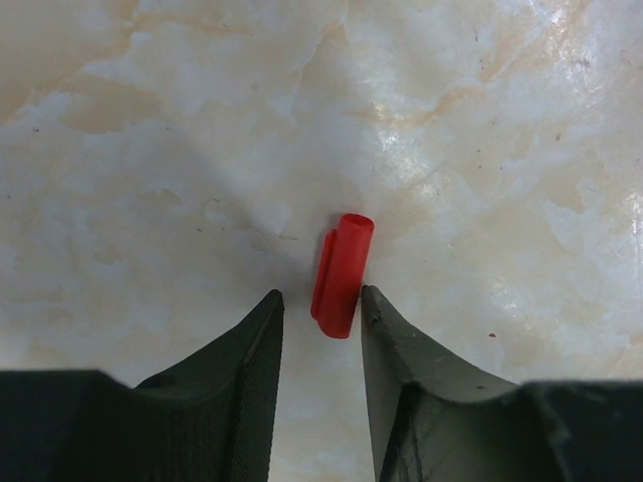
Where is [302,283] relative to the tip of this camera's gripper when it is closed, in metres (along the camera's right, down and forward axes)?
(-0.007, -0.005, 0.001)

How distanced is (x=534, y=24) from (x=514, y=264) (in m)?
0.08

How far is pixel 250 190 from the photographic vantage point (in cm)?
13.6

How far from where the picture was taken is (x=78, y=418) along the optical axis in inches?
1.30

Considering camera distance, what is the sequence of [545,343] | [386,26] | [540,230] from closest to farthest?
[386,26] < [540,230] < [545,343]

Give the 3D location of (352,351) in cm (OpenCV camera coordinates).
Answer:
(1.1, 4.2, 16.3)

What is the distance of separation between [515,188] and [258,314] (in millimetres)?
91

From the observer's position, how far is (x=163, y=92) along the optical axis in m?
0.12

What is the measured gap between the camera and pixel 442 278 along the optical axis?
0.498 feet

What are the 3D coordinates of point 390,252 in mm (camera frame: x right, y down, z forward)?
(23, 4, 147)

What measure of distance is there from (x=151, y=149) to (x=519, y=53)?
0.362 ft

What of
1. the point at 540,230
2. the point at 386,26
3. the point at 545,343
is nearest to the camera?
the point at 386,26

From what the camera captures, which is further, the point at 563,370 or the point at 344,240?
the point at 563,370

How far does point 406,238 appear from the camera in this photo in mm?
145

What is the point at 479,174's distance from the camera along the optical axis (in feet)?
0.45

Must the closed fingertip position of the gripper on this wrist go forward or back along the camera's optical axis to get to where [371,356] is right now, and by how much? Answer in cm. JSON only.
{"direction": "back", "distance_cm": 3.0}

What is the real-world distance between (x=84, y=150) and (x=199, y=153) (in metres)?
0.03

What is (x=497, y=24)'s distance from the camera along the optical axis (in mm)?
119

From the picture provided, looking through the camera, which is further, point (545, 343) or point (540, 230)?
point (545, 343)

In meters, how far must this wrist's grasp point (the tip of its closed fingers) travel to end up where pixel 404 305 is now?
0.03

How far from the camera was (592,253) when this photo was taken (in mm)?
150

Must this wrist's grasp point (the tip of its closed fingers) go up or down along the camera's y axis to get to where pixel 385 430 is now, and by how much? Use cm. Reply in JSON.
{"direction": "down", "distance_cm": 1.9}

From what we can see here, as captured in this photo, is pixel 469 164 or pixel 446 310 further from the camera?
pixel 446 310

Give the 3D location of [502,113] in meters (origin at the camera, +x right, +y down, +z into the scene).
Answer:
(0.054, -0.038, 0.129)

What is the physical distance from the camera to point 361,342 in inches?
6.38

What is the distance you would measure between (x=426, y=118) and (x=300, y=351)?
0.09m

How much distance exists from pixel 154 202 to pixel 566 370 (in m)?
0.17
